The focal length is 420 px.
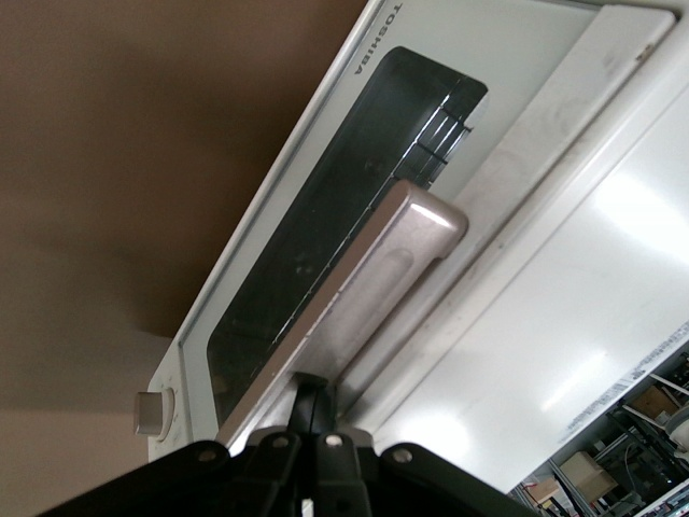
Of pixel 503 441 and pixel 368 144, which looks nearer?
pixel 368 144

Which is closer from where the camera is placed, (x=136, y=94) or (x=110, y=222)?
(x=136, y=94)

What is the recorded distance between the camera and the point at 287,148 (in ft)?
0.872

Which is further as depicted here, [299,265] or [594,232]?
[299,265]

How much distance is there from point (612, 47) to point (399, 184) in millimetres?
71

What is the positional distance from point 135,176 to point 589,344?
0.279 metres

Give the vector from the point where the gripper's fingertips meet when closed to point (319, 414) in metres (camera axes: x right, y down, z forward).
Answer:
(0.001, -0.006, -0.030)

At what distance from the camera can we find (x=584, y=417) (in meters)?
0.257

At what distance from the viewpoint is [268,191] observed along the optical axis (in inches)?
10.77

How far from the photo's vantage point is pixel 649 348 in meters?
0.227

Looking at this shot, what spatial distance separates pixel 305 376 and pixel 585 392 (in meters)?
0.171

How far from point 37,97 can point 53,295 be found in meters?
0.141

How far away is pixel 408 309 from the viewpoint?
14.4 centimetres

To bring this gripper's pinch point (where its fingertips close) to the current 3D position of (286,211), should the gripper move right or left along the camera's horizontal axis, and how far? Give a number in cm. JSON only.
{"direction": "left", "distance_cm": 2.8}

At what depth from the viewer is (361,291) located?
134 millimetres

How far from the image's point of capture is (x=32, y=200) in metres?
0.254

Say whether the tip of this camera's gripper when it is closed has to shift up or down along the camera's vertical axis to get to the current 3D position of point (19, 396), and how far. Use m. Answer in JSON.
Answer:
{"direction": "down", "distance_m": 0.059}

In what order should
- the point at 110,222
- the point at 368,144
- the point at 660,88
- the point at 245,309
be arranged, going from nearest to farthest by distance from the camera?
the point at 660,88
the point at 368,144
the point at 245,309
the point at 110,222

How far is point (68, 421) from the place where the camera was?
1.221 ft

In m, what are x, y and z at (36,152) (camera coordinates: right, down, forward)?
(-0.183, -0.062, 0.239)

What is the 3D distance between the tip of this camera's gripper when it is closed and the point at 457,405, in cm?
5.8

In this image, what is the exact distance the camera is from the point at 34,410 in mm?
350

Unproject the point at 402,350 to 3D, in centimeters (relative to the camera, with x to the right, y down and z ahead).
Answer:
(1.8, 3.2, 14.4)

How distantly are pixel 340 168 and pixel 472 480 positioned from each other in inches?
6.30

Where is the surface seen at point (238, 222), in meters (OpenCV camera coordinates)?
(-0.085, -0.028, 0.320)

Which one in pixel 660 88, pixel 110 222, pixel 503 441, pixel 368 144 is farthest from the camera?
pixel 110 222

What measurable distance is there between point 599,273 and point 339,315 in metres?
0.098
